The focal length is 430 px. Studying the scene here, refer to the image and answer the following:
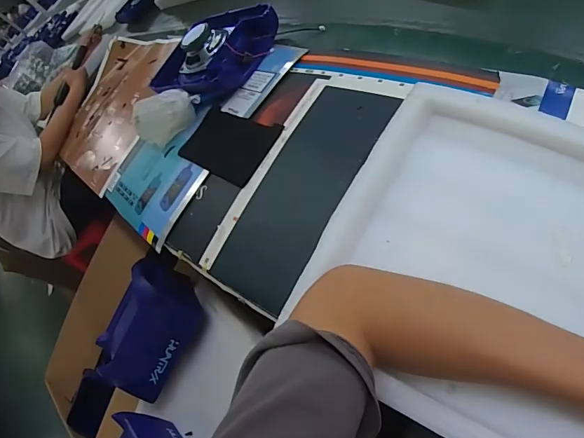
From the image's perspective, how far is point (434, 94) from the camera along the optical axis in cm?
39.8

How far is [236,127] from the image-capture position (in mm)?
793

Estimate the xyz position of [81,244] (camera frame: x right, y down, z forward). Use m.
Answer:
(-0.928, 0.071, 1.712)

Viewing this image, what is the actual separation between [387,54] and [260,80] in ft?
0.671

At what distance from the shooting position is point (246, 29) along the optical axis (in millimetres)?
681

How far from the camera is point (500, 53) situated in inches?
17.44

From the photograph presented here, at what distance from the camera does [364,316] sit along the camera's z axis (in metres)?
0.293

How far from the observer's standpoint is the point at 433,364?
0.269m

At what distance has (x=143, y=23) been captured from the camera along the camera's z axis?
1.301m

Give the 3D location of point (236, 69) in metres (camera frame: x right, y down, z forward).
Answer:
(-0.099, -0.241, 0.665)

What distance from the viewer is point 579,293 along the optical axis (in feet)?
0.905

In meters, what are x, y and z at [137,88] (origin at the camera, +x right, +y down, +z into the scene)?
(-0.373, -0.307, 0.930)

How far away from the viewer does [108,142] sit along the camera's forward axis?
2.899ft

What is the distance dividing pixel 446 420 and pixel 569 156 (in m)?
0.252
